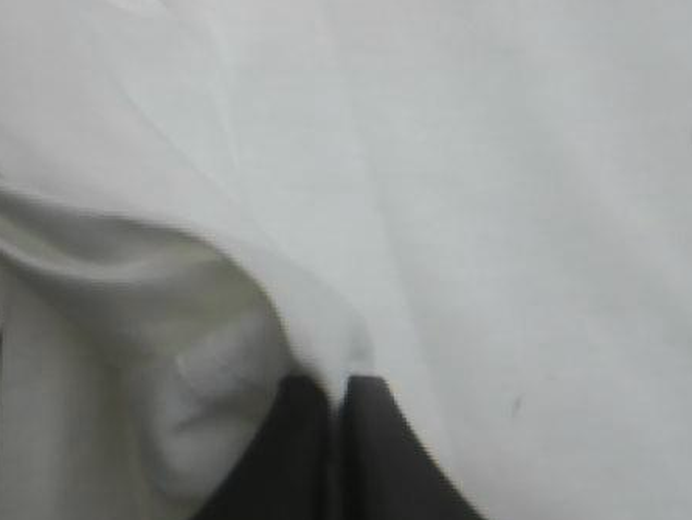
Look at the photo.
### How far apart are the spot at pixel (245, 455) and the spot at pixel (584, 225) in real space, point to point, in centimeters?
11.6 centimeters

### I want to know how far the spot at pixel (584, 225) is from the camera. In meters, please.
0.182 meters

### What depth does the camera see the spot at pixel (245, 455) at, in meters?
0.093 meters

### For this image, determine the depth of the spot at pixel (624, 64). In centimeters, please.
18.2 centimeters

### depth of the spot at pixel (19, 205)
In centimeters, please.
14.0 centimeters

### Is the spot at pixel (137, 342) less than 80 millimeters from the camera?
no

